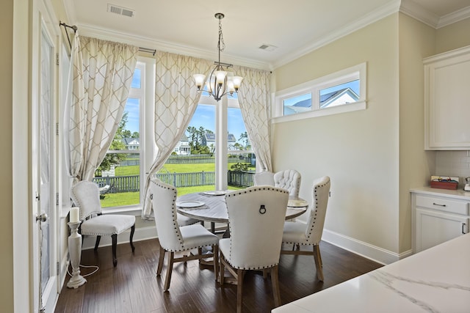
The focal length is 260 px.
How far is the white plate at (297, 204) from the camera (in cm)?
285.2
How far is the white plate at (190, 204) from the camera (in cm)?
284.4
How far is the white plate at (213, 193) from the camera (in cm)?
351.0
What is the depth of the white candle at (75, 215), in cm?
257.4
